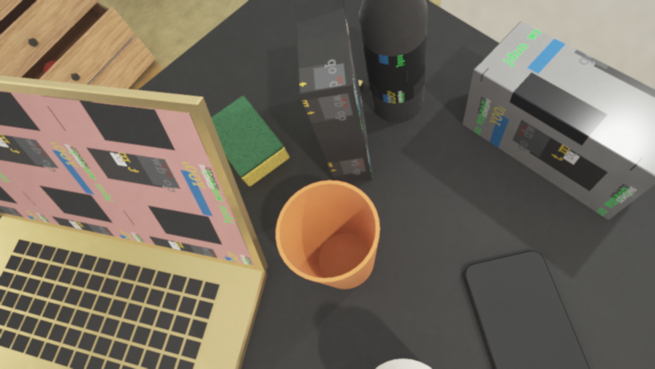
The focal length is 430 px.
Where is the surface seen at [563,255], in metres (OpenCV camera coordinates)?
(0.222, 0.066, 0.405)

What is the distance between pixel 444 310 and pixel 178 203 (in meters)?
0.262

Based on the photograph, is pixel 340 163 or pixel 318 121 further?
pixel 340 163

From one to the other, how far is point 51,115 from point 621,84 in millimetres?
459

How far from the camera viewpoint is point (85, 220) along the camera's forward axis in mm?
464

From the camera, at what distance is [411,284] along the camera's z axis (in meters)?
0.419

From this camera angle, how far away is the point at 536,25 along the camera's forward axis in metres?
0.839

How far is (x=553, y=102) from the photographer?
36.3cm

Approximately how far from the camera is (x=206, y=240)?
0.421 meters

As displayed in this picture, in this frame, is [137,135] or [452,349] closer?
[137,135]

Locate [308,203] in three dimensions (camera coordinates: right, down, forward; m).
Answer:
(-0.016, 0.016, 0.380)

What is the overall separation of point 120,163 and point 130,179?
0.019 metres

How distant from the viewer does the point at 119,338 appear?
438 millimetres

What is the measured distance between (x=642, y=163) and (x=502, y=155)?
0.452 feet

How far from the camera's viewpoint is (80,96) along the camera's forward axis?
1.007ft

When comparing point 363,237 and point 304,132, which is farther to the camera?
point 304,132

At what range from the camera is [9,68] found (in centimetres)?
143.7
